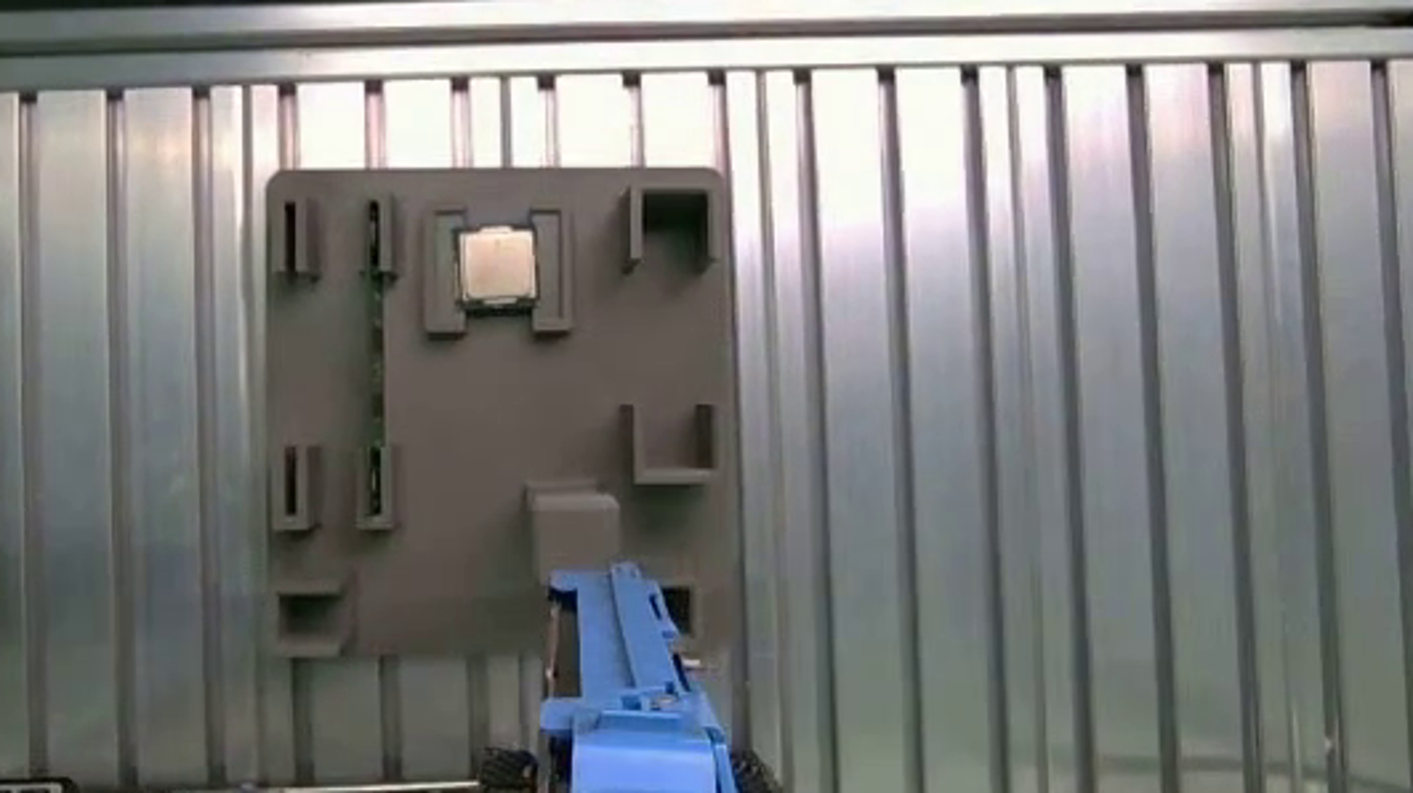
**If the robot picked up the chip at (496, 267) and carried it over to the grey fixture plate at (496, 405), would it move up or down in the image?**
Down

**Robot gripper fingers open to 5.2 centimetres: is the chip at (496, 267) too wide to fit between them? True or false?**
False

